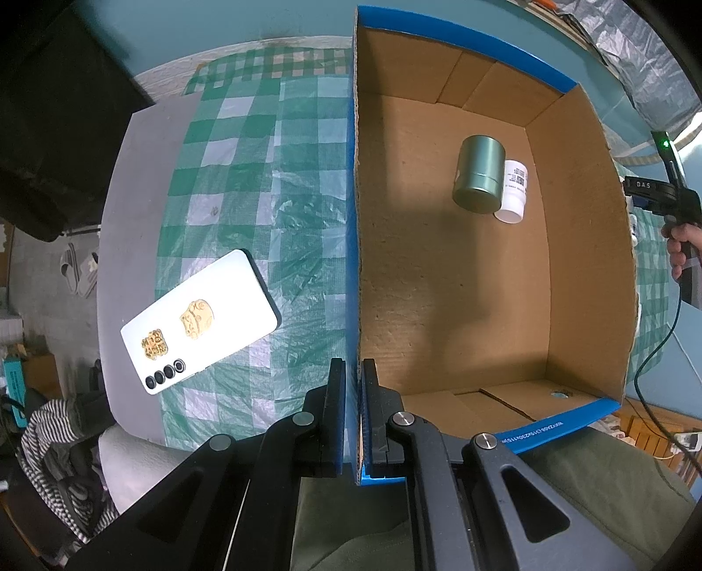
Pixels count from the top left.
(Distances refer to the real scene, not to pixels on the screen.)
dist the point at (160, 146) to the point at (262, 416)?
Roughly 29.8 cm
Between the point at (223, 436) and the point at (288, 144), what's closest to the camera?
The point at (223, 436)
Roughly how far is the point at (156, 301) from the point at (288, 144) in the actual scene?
Roughly 18.9 cm
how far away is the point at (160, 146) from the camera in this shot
Roughly 20.6 cm
